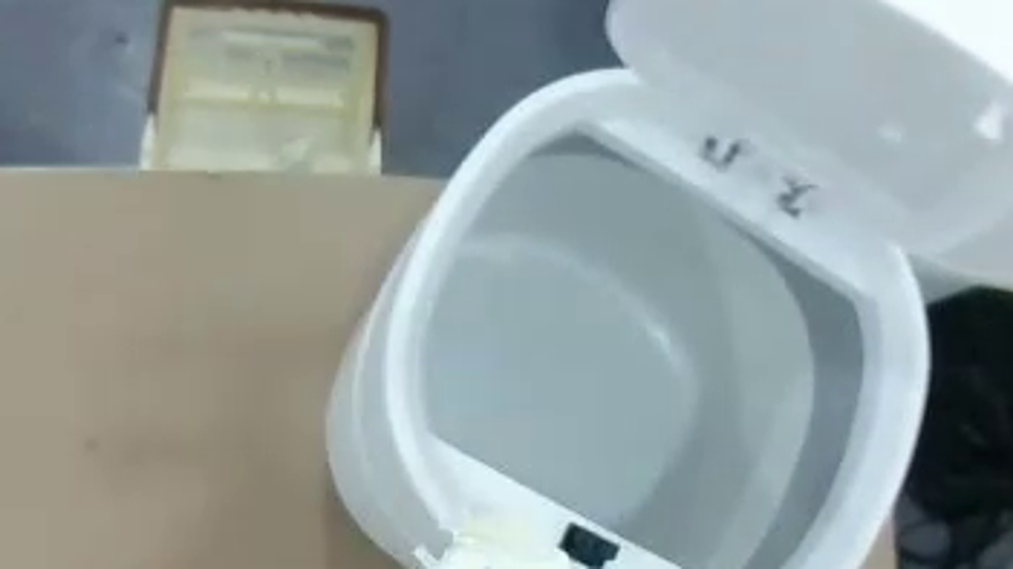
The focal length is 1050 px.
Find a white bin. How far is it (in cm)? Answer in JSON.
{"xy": [642, 342], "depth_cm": 37.8}
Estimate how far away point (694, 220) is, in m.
0.277
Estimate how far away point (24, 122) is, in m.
1.144
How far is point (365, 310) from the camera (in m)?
0.356
